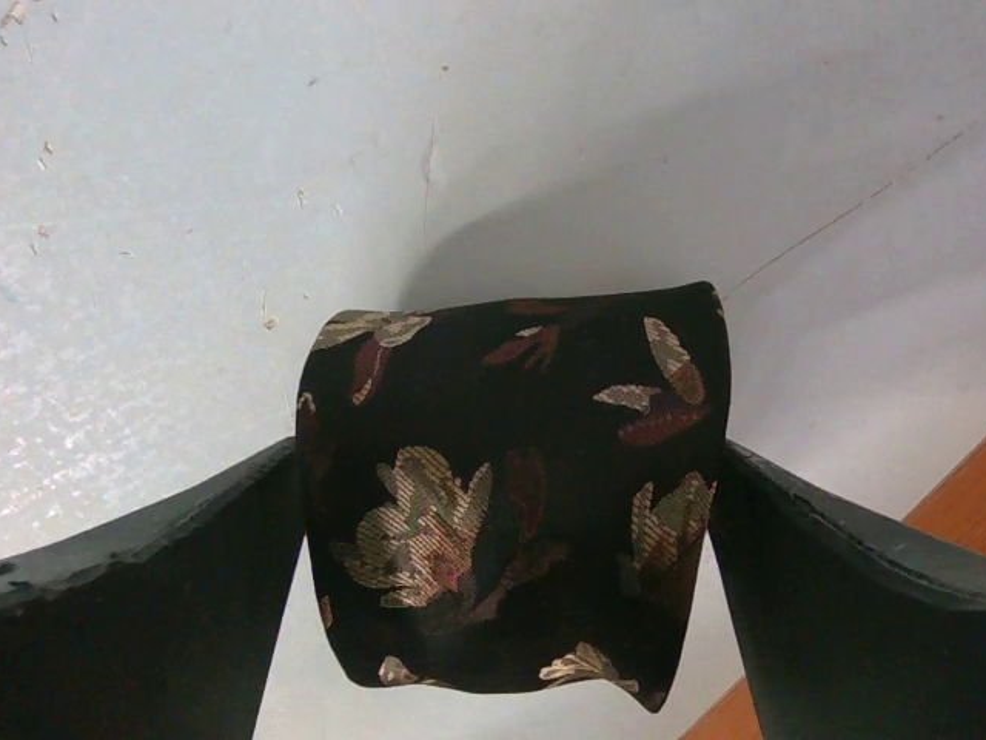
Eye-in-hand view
- Please tell me the depth of the fabric as seen from the camera.
[A] 2.6 inches
[B] 1.6 inches
[C] 4.2 inches
[D] 1.0 inches
- [C]
- Could you tell me the width of the fabric?
[A] 2.7 inches
[B] 5.4 inches
[C] 11.0 inches
- [A]
